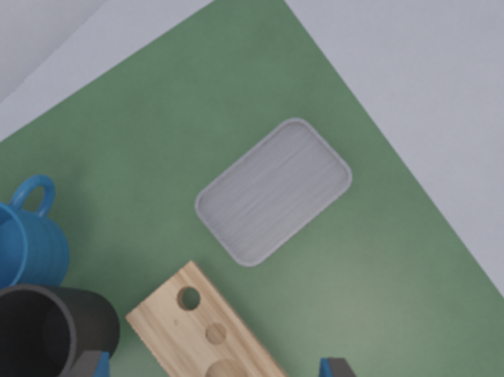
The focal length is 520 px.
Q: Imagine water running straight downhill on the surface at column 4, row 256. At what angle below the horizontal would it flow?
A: Roughly 0°
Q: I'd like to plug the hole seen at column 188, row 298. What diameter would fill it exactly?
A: Roughly 0.022 meters
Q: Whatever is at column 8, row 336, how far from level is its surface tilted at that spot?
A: Roughly 88°
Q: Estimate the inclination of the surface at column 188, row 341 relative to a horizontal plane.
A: Roughly 0°
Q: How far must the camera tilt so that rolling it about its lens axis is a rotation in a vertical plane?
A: Roughly 78°
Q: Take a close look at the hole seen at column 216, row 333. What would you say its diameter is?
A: Roughly 0.019 meters
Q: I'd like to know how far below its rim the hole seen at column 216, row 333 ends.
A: Roughly 0.007 meters
